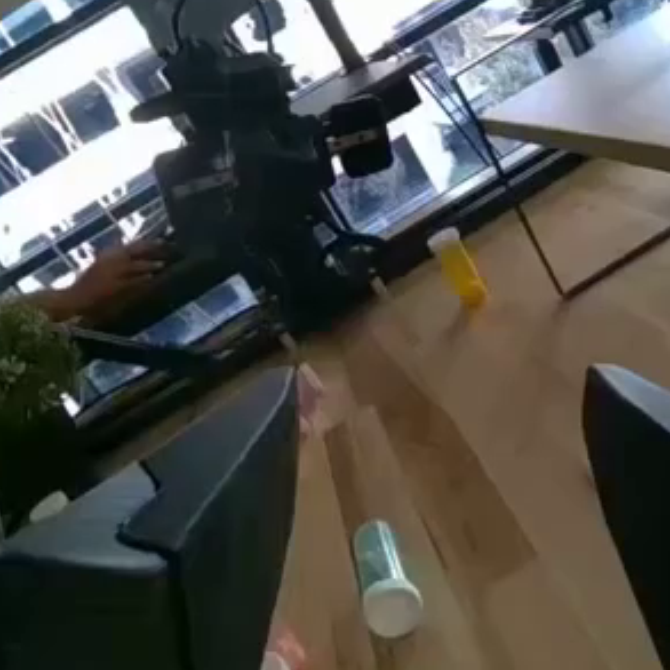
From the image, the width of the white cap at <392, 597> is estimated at 26 millimetres.
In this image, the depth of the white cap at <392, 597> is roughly 333 millimetres.
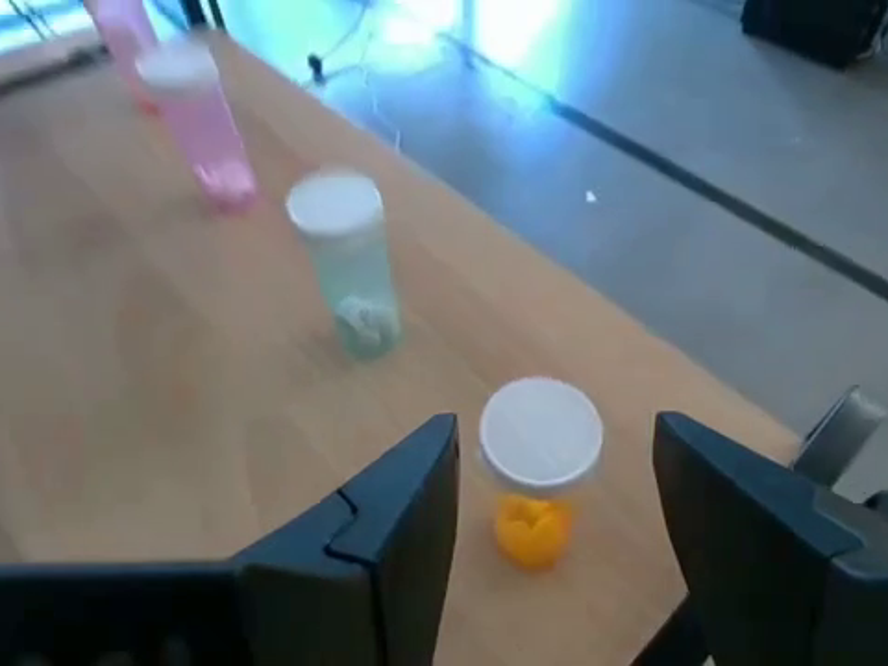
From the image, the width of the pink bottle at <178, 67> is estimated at 24 millimetres.
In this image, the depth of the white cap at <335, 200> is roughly 172 millimetres.
